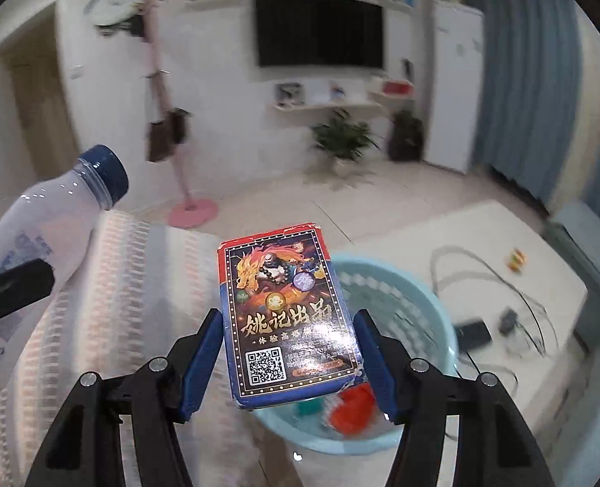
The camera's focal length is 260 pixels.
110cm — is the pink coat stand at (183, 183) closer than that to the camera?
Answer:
No
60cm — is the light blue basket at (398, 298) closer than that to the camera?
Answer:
Yes
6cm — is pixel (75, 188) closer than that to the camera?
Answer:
No
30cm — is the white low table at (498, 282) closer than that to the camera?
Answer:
No
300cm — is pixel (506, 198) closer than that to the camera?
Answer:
Yes
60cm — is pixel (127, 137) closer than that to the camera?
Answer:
No
